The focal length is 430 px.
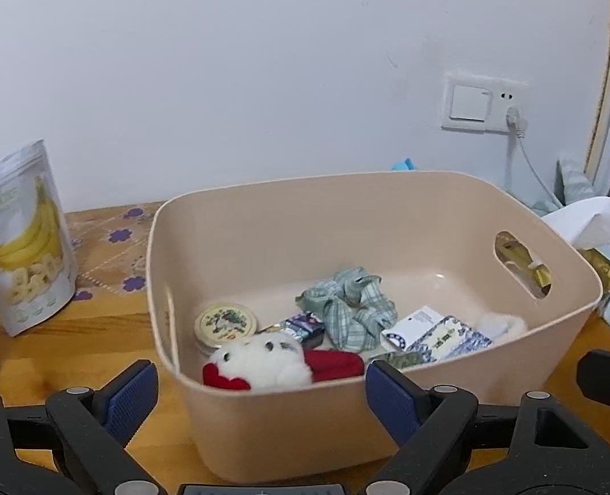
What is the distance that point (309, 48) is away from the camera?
0.505 meters

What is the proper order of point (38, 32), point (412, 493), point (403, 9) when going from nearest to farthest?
point (412, 493), point (38, 32), point (403, 9)

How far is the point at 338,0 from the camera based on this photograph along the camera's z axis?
47.8cm

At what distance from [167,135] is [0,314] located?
1.011ft

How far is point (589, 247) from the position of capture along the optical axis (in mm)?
375

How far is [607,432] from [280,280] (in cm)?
33.3

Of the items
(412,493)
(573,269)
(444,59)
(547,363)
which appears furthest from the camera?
(444,59)

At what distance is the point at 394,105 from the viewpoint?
57.8 centimetres

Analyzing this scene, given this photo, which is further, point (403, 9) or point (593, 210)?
point (403, 9)

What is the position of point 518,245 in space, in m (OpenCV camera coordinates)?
(0.190, -0.003, 0.345)

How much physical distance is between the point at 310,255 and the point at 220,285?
0.085m

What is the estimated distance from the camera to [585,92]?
2.123 ft

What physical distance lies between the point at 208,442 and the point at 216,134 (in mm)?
422

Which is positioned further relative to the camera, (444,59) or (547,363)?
(444,59)

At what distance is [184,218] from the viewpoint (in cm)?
32.4

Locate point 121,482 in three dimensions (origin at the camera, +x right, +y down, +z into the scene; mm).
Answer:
(-30, 39, 58)

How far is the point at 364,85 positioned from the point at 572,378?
0.439m

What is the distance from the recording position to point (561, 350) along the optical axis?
0.251 m

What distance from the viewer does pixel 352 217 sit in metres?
0.379

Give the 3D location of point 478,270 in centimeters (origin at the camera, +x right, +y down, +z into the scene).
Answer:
(17.1, 2.1, 39.4)

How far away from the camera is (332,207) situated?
368 millimetres

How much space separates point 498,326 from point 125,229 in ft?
1.408

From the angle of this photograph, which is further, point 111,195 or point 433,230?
point 111,195
